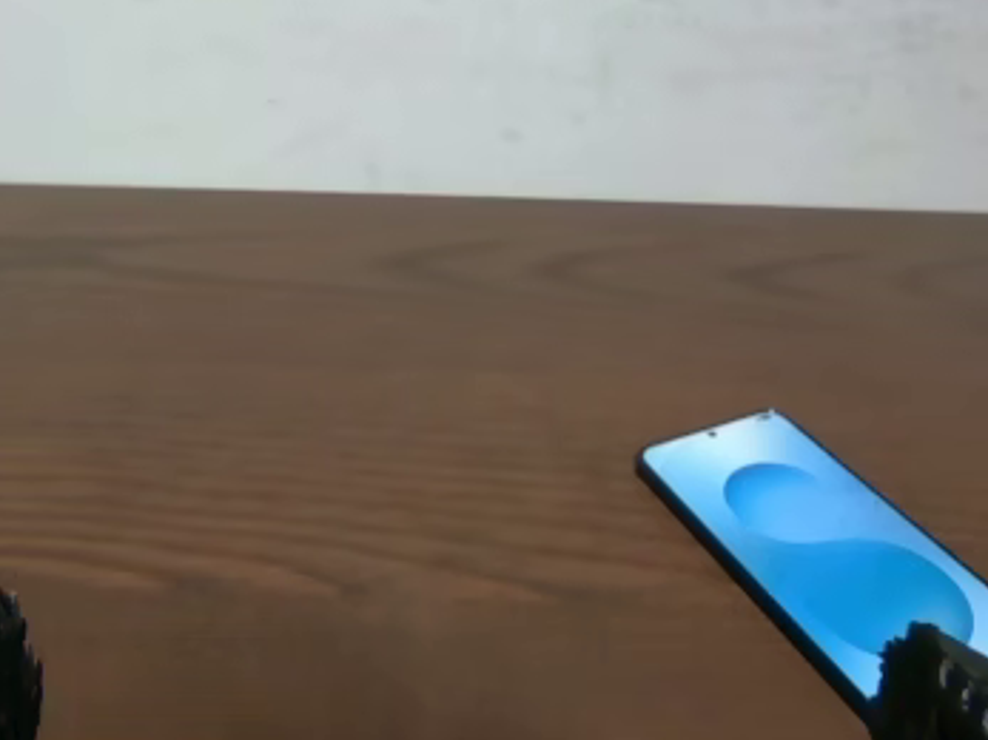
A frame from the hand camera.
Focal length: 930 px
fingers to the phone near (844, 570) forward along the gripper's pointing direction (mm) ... 186
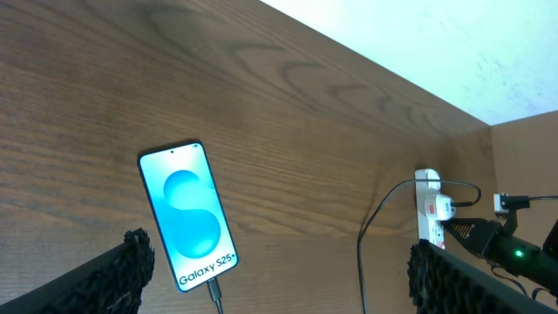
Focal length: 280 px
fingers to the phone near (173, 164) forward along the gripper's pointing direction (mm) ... 211
